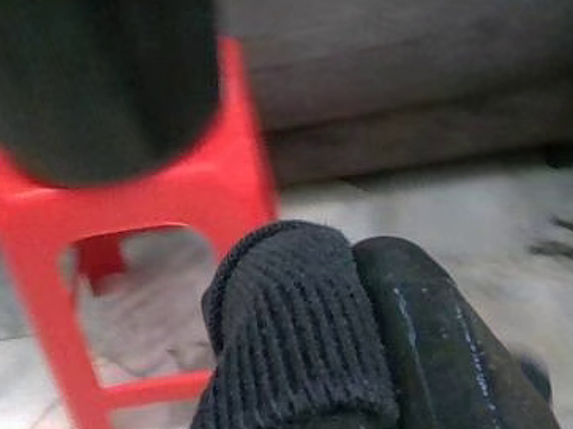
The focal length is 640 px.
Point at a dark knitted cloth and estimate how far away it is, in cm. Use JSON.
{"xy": [291, 324], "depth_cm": 6.5}
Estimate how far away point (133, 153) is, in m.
0.553
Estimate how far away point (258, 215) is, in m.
0.620
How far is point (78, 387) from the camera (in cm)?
79.4
